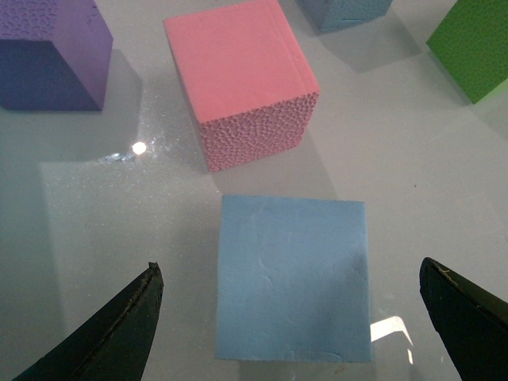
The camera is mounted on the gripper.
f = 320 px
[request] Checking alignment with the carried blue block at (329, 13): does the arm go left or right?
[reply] Right
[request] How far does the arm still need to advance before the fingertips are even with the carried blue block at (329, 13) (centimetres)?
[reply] 17.7cm
